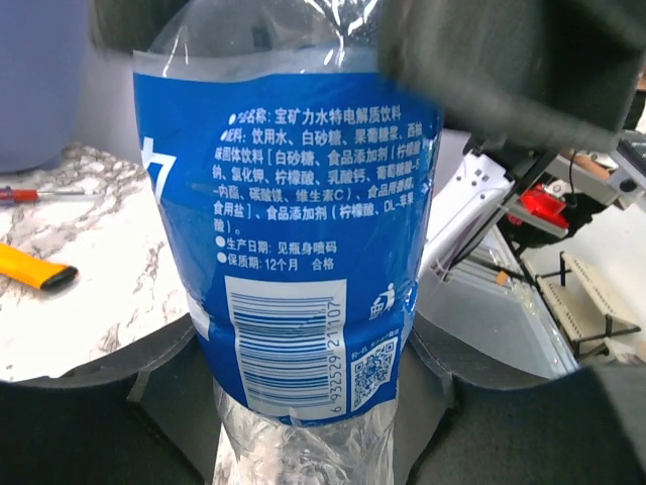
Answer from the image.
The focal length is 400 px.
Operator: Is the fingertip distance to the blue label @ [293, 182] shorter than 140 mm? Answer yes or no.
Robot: yes
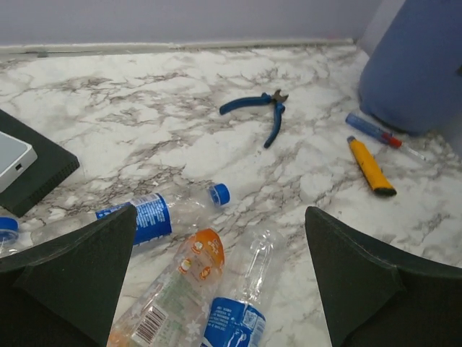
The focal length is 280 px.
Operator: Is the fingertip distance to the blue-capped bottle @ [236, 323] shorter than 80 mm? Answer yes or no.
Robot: no
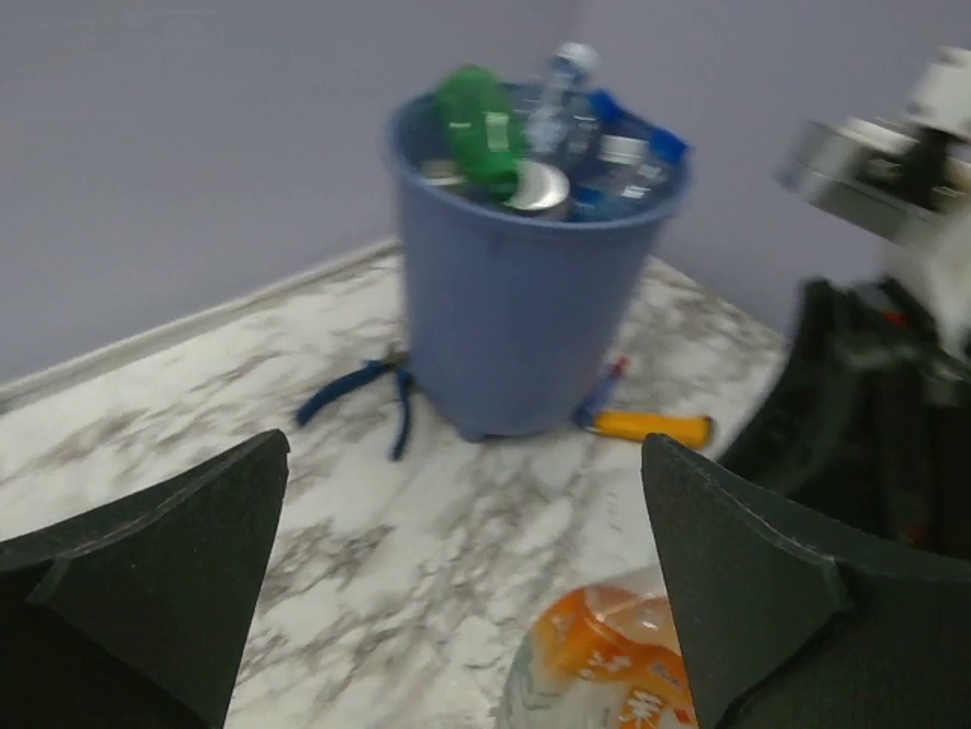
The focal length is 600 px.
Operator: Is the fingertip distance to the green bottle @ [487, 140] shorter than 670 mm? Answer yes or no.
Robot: yes
